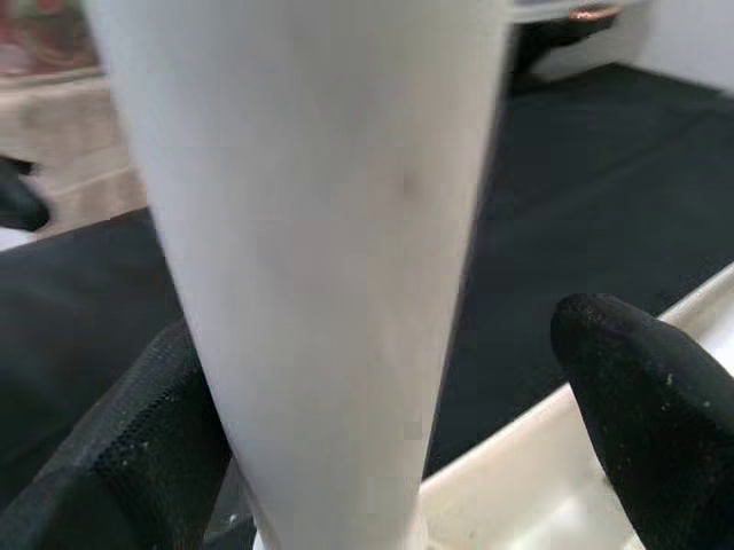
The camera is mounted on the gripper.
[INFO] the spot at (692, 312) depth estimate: 307 millimetres.
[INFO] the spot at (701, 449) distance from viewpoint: 60 millimetres.
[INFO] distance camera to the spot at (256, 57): 41 millimetres.
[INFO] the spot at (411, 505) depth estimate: 91 millimetres.
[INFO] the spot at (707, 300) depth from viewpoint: 316 millimetres.
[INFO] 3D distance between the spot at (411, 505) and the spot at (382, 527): 8 millimetres.
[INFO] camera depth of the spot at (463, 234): 58 millimetres.
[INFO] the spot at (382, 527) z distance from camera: 86 millimetres.
